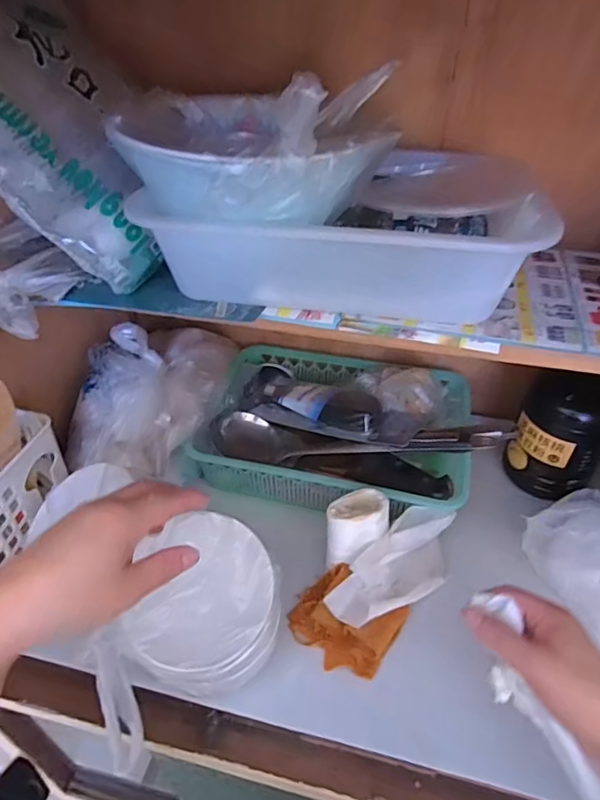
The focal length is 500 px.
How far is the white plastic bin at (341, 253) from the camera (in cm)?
45.7
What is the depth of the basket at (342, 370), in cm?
64.1
